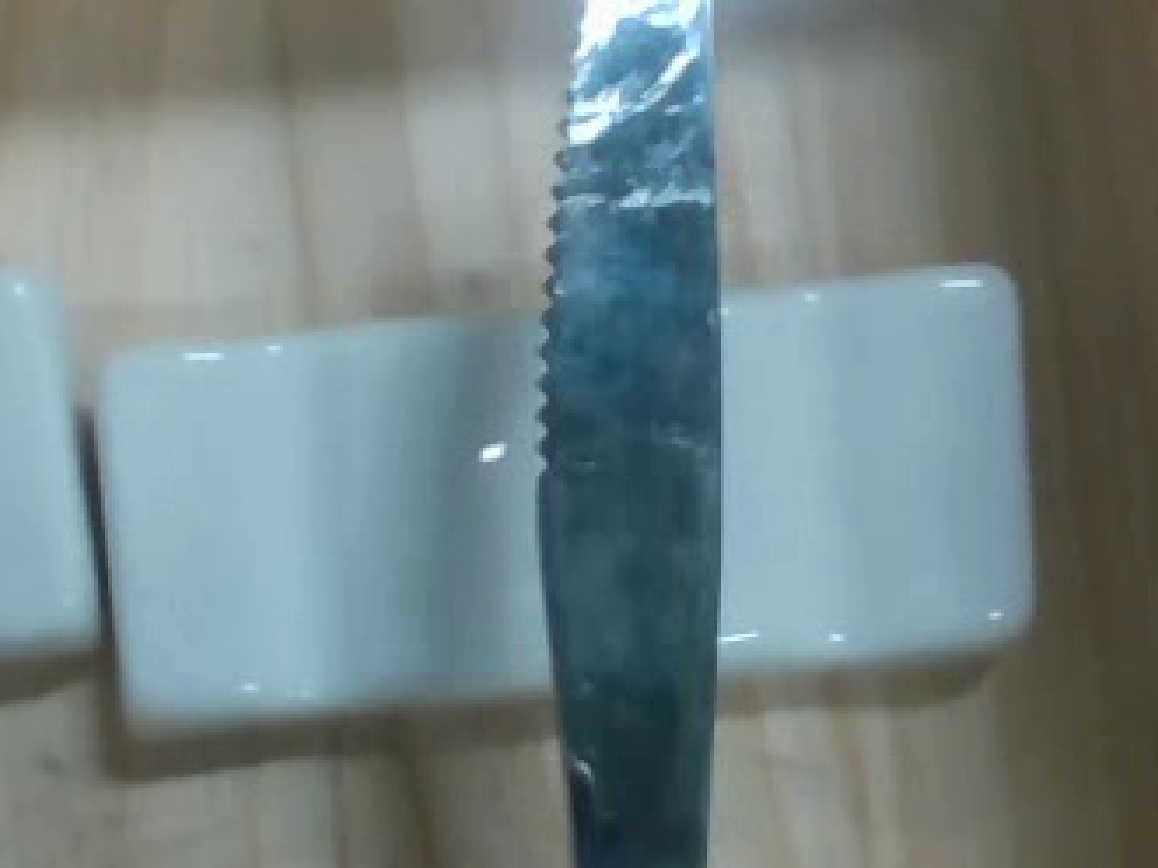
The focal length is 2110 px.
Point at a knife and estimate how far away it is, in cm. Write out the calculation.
Position in the image: (631, 330)
Edges: (544, 448), (718, 448)
Apparent span = 718 - 544 = 174 px
Actual span ≈ 1.4 cm
Distance from the camera = focal length * actual span / apparent span = 2110 * 1.4 / 174 = 17.0 cm
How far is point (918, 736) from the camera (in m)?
0.26
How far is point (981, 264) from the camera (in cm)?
26.6
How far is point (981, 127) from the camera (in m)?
0.27
